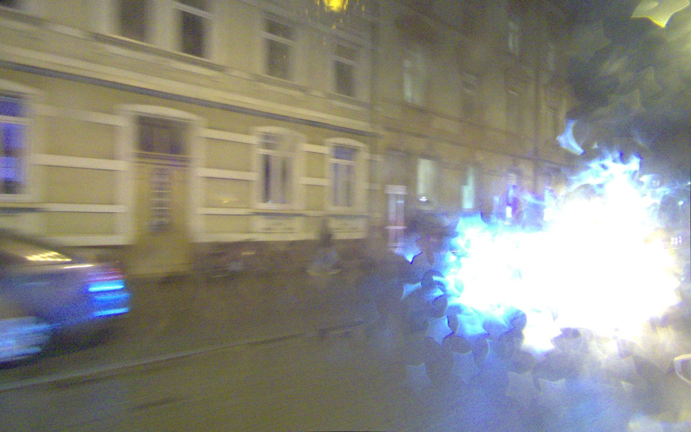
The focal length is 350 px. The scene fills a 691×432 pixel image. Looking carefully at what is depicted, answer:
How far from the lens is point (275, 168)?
34.1 feet

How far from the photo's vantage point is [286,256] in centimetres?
1028

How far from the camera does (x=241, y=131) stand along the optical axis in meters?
9.61

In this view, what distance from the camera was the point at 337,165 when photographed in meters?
11.8

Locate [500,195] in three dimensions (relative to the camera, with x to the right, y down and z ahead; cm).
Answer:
(719, -106, 1671)

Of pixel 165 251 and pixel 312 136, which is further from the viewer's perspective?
pixel 312 136

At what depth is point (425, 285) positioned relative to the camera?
8256mm

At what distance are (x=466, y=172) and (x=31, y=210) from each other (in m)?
14.9

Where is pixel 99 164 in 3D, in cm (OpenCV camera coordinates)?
(-541, -113, 770)

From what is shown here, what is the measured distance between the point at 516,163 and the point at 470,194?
3.49 m

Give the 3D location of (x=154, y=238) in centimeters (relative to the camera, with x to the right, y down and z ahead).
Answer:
(-470, 47, 859)

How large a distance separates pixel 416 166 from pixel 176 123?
839 cm

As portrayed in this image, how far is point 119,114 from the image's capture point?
7929 mm

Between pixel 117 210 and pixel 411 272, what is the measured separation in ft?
22.3

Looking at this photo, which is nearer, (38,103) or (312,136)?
(38,103)

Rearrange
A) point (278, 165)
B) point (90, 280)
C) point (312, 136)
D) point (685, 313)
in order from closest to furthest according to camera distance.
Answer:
point (90, 280) < point (685, 313) < point (312, 136) < point (278, 165)

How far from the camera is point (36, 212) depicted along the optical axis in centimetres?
716

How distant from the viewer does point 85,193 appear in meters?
7.60

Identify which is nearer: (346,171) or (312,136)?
(312,136)

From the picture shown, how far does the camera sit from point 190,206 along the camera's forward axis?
29.0 ft

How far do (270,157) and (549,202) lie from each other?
53.9 ft

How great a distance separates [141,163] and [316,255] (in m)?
4.76

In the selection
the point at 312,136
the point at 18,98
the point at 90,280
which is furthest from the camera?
the point at 312,136
